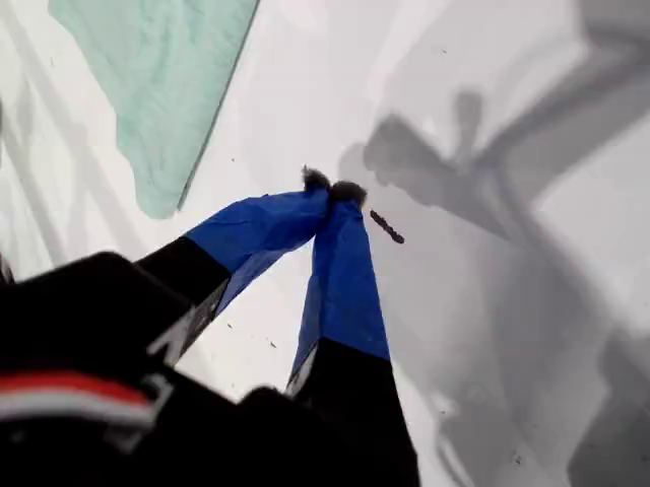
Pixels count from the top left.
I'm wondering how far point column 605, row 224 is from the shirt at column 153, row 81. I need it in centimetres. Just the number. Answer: 23.6
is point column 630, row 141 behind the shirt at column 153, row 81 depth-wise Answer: no
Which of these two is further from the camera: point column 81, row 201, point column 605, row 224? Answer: point column 81, row 201
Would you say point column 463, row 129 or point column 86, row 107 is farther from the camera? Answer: point column 86, row 107
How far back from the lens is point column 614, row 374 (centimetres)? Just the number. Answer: 15.0
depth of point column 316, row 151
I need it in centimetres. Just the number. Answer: 21.2
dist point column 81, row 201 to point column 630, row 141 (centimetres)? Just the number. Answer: 41.0
